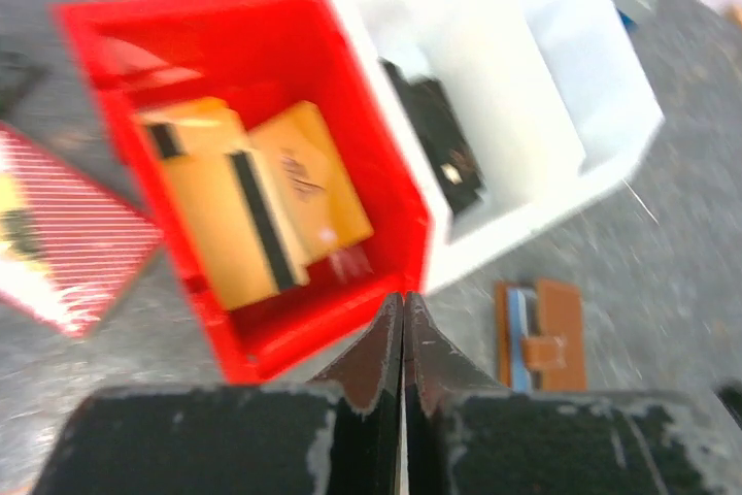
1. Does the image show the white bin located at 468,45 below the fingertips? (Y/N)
N.
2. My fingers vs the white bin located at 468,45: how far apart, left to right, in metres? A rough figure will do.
Right by 0.04 metres.
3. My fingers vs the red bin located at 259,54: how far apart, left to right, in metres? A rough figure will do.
Left by 0.08 metres.
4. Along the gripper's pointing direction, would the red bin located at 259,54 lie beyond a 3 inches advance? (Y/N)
Y.
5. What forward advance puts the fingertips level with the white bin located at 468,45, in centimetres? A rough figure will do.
23 centimetres.
